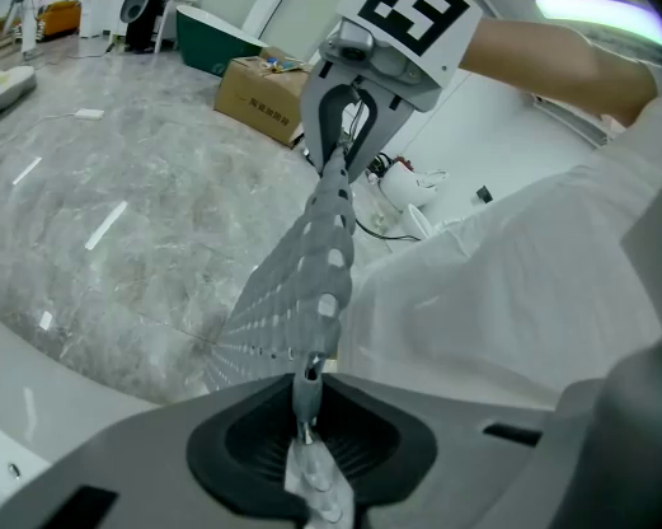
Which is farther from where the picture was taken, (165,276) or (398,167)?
(398,167)

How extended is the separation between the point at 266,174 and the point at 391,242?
135.8 centimetres

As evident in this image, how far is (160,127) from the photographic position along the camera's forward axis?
0.87 meters

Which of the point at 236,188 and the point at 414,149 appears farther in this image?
the point at 414,149

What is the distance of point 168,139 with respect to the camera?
0.88 meters

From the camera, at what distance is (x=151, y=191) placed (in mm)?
713

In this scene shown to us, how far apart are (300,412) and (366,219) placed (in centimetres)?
199.7

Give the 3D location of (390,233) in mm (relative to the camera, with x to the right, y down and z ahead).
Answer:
(637, -335, 2033)

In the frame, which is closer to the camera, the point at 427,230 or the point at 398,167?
the point at 427,230

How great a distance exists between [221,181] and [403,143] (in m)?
2.79

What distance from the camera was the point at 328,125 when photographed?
0.16 m

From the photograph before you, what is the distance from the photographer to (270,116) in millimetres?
1367

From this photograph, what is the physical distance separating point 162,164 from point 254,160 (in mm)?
643

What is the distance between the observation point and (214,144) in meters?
1.10

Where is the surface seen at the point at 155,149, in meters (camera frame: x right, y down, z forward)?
(-1.026, -0.739, 0.800)

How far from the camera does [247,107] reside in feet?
4.22

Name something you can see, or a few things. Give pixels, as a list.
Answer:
- mat [300,279]

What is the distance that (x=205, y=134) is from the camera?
3.577 feet
